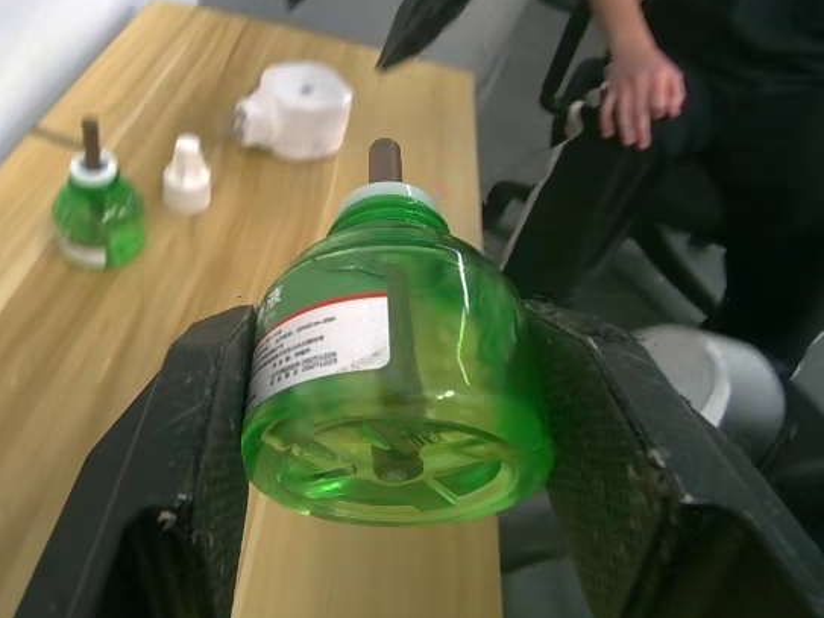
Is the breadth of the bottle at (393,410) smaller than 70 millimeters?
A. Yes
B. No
A
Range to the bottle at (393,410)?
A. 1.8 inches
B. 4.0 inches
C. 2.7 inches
C
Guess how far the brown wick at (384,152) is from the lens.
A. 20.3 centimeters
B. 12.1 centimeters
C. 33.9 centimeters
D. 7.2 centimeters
B
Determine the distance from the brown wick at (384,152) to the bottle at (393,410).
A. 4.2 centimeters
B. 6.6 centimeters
B
